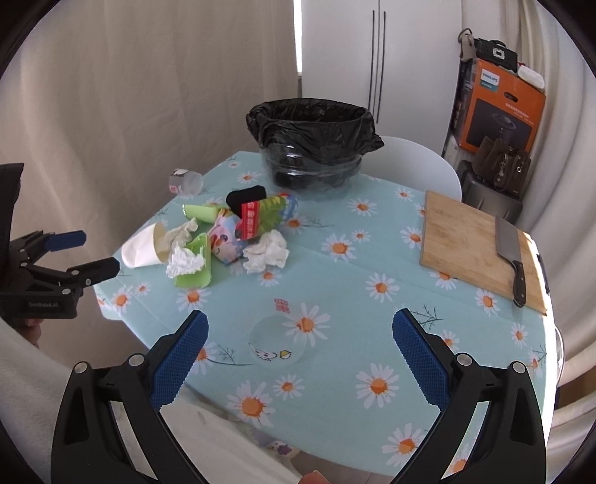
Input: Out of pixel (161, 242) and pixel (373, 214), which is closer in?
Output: pixel (161, 242)
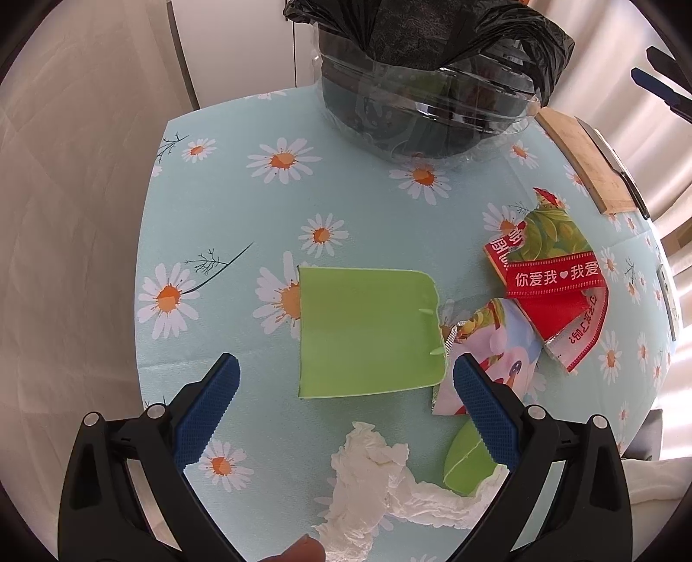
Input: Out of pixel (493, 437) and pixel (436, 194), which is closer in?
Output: pixel (493, 437)
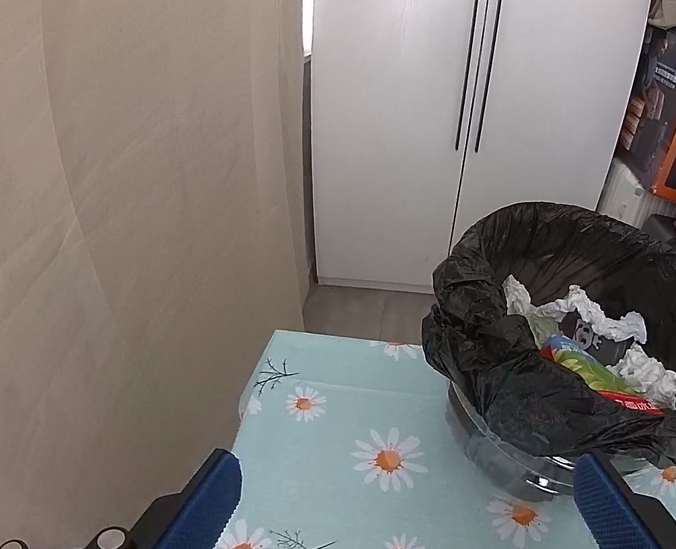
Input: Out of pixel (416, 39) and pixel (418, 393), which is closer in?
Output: pixel (418, 393)
